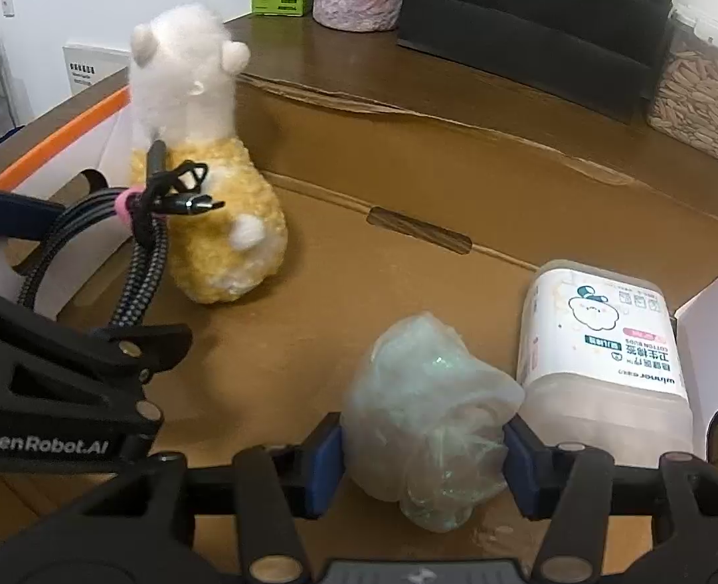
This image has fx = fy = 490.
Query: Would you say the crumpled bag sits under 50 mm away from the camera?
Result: No
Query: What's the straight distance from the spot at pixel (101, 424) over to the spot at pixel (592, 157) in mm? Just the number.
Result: 371
